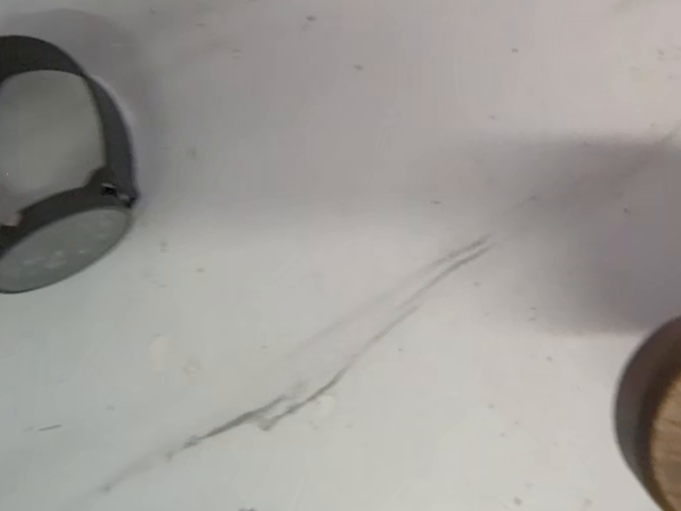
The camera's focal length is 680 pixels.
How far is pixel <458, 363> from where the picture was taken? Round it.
About 9 in.

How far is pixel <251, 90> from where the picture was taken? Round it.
About 10 in.

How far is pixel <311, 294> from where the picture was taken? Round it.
About 9 in.

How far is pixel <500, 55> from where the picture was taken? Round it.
About 10 in.

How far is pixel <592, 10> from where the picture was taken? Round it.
About 9 in.

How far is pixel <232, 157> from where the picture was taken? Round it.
About 10 in.

